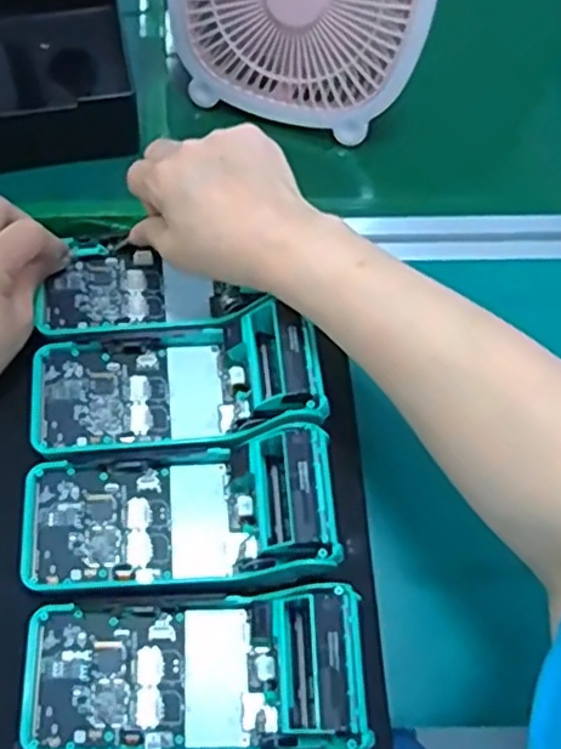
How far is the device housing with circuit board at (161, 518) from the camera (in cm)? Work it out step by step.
Endpoints: (22, 539), (332, 494)
Real size ≈ 17.8 cm
Apparent size = √((332 − 22)² + (539 − 494)²) = 313 px
Focal length ≈ 750 px
Depth = focal length × real size / apparent size = 750 × 17.8 / 313 = 42.7 cm
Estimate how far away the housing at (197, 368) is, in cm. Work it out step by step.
Endpoints: (30, 415), (319, 355)
Real size ≈ 17.7 cm
Apparent size = √((319 − 30)² + (415 − 355)²) = 295 px
Depth = focal length × real size / apparent size = 750 × 17.7 / 295 = 45.0 cm
